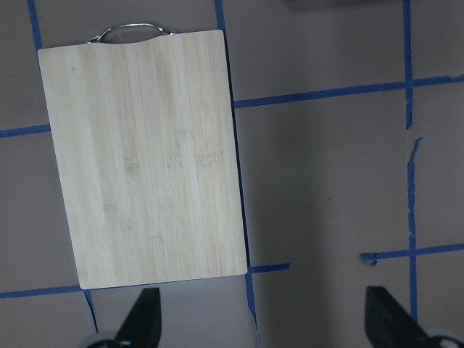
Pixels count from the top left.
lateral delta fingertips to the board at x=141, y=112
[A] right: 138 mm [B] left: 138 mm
[B]
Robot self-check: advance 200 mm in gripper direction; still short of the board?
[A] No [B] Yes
[B]
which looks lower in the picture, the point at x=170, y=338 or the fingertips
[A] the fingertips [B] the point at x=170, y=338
[B]
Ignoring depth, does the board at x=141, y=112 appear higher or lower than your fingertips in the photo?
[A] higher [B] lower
[A]
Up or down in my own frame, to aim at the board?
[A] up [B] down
[A]
